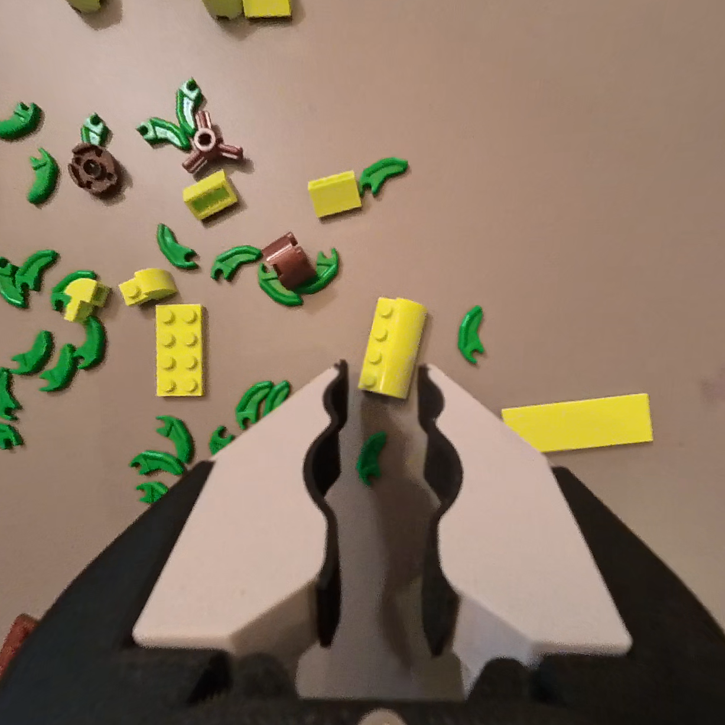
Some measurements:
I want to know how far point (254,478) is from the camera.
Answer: Depth: 8.9 cm.
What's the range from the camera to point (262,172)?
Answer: About 17.8 cm from the camera.
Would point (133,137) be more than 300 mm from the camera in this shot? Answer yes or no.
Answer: no
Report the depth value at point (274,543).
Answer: 7.5 cm from the camera.
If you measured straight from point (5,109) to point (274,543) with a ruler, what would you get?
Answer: Approximately 20.1 cm.
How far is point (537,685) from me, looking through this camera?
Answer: It's 5.8 cm away.
